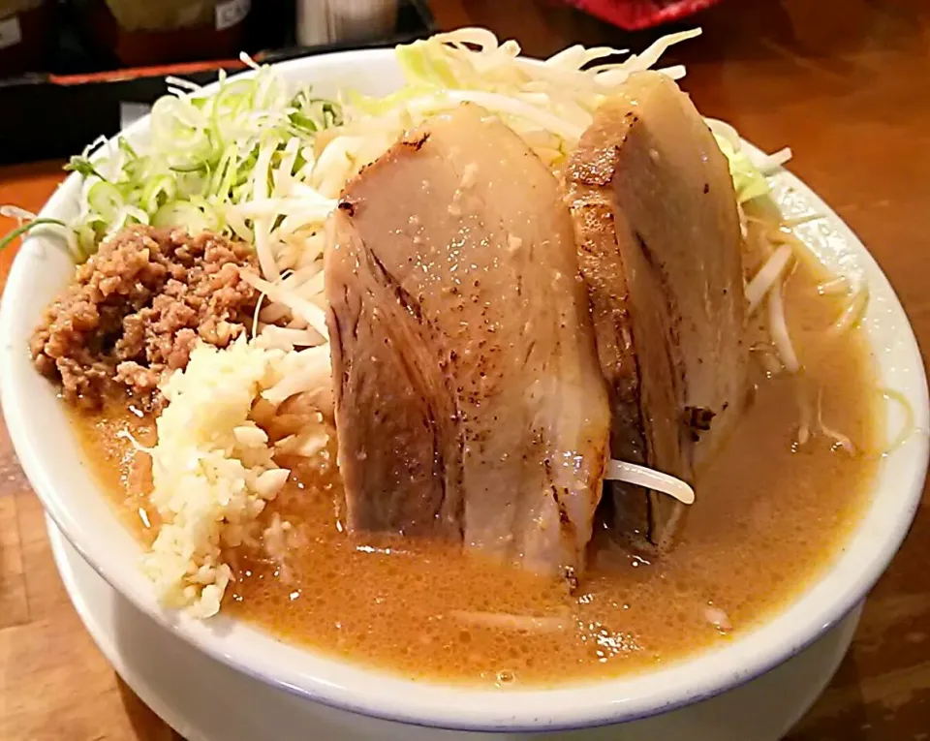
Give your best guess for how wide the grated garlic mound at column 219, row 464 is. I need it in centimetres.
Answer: about 2.8 centimetres
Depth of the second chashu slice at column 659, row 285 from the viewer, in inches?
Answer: about 13.2 inches
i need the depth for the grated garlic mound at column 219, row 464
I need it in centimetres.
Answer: about 31.9 centimetres
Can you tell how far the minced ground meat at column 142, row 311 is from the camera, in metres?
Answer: about 0.363 metres
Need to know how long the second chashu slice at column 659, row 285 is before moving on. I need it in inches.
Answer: about 4.1 inches
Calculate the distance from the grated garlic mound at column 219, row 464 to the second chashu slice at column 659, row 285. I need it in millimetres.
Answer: about 102 millimetres
